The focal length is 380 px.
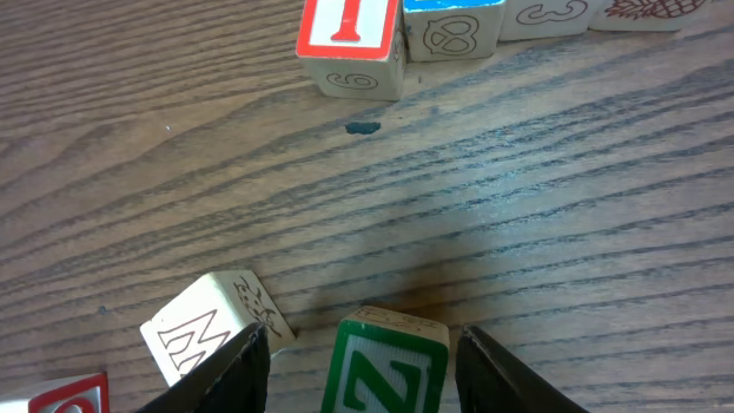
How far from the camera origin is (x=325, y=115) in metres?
0.146

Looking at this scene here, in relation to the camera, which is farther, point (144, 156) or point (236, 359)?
point (144, 156)

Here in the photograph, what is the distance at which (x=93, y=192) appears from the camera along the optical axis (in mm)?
161

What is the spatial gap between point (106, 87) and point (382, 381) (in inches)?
6.71

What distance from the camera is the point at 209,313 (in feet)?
0.366

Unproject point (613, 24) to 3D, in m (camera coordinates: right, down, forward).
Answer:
(0.081, -0.060, 0.125)

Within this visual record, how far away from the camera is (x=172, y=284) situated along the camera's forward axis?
0.485 ft

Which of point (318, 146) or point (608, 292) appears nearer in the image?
point (608, 292)

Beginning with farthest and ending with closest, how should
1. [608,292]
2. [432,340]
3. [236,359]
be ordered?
[608,292] → [432,340] → [236,359]

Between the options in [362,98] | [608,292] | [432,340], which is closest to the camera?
[432,340]

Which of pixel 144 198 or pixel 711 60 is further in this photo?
pixel 144 198

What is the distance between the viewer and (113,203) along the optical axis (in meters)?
0.158

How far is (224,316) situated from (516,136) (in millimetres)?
110

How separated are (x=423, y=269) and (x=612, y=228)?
0.061 m

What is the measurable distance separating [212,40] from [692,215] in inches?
7.32

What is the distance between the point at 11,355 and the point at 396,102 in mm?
191

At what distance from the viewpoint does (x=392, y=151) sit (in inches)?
5.46

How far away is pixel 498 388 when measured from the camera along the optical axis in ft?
0.224

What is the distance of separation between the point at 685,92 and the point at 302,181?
131 mm

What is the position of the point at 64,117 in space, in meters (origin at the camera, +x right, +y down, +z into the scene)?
(-0.138, -0.041, 0.170)

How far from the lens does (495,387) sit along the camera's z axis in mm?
70

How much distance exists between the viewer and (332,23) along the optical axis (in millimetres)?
116

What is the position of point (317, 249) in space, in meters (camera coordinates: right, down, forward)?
(-0.018, 0.016, 0.139)
